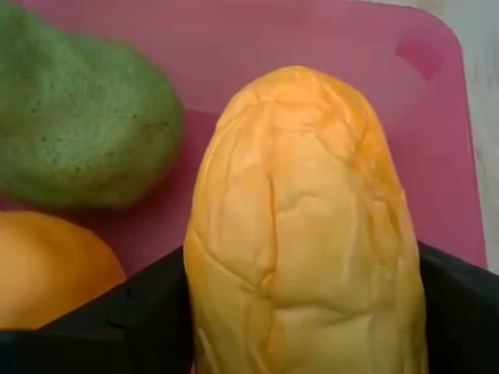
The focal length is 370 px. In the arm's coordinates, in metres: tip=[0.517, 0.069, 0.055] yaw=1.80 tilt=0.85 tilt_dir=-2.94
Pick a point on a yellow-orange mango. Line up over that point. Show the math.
Yellow-orange mango: pixel (300, 236)
Where the gripper would land: (297, 247)
Error right in the picture ≈ -0.003 m
Error up in the picture ≈ -0.010 m (as if seen from straight overhead; perspective puts the point's pixel above the landing spot)
Picture right, in the arm's axes = (cos(yaw), sin(yaw)) = (cos(1.80), sin(1.80)) = (-0.227, 0.974)
Picture up, in the arm's axes = (-sin(yaw), cos(yaw)) = (-0.974, -0.227)
Move = error right * picture right + error up * picture up = -0.003 * (-0.227, 0.974) + (-0.010) * (-0.974, -0.227) = (0.010, -0.001) m
Target = tip + move = (0.517, 0.069) + (0.010, -0.001) = (0.527, 0.068) m
Length of the move = sqrt(0.010^2 + (-0.001)^2) = 0.010 m
Lined up already (within 0.02 m)? 0.010 < 0.02, so yes
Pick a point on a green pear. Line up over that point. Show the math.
Green pear: pixel (42, 110)
Where the gripper would land: (297, 247)
Error right in the picture ≈ -0.077 m
Error up in the picture ≈ 0.038 m
Picture right, in the arm's axes = (cos(yaw), sin(yaw)) = (cos(1.80), sin(1.80)) = (-0.227, 0.974)
Picture up, in the arm's axes = (-sin(yaw), cos(yaw)) = (-0.974, -0.227)
Move = error right * picture right + error up * picture up = -0.077 * (-0.227, 0.974) + 0.038 * (-0.974, -0.227) = (-0.020, -0.084) m
Target = tip + move = (0.517, 0.069) + (-0.020, -0.084) = (0.497, -0.015) m
Length of the move = sqrt((-0.020)^2 + (-0.084)^2) = 0.086 m
Lined up already (within 0.02 m)? 0.086 >= 0.02, so no
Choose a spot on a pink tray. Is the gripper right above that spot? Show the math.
Pink tray: pixel (432, 54)
Where the gripper would land: (297, 247)
Error right in the picture ≈ 0.086 m
Error up in the picture ≈ 0.127 m
Picture right, in the arm's axes = (cos(yaw), sin(yaw)) = (cos(1.80), sin(1.80)) = (-0.227, 0.974)
Picture up, in the arm's axes = (-sin(yaw), cos(yaw)) = (-0.974, -0.227)
Move = error right * picture right + error up * picture up = 0.086 * (-0.227, 0.974) + 0.127 * (-0.974, -0.227) = (-0.143, 0.055) m
Target = tip + move = (0.517, 0.069) + (-0.143, 0.055) = (0.374, 0.124) m
Length of the move = sqrt((-0.143)^2 + 0.055^2) = 0.153 m
Lined up (within 0.02 m)? 0.153 >= 0.02, so no
